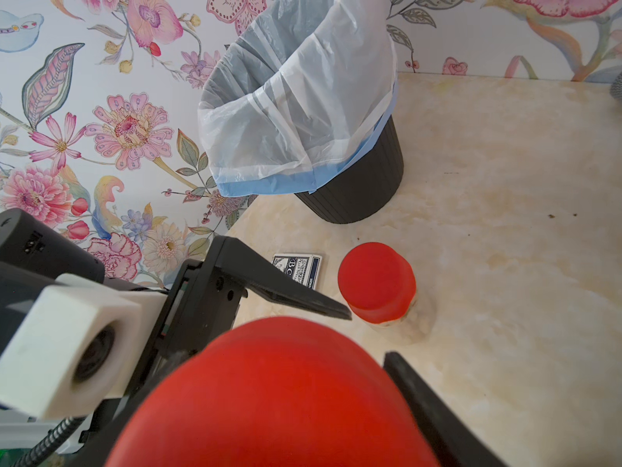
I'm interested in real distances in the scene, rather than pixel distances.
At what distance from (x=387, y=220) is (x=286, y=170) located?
197 millimetres

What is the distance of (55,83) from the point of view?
40.3cm

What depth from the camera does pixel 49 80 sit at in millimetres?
397

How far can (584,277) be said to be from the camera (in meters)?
0.289

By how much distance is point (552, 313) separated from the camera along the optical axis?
0.946ft

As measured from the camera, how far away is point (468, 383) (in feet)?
0.965

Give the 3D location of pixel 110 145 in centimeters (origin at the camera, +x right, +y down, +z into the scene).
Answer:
(-41.1, -16.8, 48.9)

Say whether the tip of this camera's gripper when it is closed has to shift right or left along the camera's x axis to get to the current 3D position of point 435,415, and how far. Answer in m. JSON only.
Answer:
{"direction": "right", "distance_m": 0.041}

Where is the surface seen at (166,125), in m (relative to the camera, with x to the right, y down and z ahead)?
(-0.315, -0.220, 0.531)

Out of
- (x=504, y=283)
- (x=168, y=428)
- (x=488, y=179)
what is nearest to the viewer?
(x=168, y=428)

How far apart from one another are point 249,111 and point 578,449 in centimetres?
39.6

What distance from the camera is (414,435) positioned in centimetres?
5.8

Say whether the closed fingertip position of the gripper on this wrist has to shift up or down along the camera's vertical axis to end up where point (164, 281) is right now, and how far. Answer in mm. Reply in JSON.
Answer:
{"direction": "down", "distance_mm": 77}

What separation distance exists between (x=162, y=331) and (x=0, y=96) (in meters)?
0.557

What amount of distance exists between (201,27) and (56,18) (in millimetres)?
235

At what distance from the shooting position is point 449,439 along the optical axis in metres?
0.066

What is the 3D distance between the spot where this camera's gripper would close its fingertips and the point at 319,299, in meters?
0.047

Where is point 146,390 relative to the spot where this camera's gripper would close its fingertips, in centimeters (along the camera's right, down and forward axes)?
(-3.7, -0.6, -2.5)

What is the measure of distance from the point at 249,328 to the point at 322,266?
0.389 metres

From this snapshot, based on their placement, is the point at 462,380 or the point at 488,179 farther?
the point at 488,179

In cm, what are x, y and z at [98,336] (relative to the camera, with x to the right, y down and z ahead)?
(-6.6, 3.0, 7.6)

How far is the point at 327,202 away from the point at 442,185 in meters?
0.171

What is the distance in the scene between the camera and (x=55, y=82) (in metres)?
0.402

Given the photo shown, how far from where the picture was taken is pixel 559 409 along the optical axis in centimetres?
25.8

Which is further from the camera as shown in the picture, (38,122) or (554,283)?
(38,122)

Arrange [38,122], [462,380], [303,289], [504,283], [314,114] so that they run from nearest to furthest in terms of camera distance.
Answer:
[303,289] → [314,114] → [462,380] → [504,283] → [38,122]

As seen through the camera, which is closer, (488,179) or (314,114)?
(314,114)
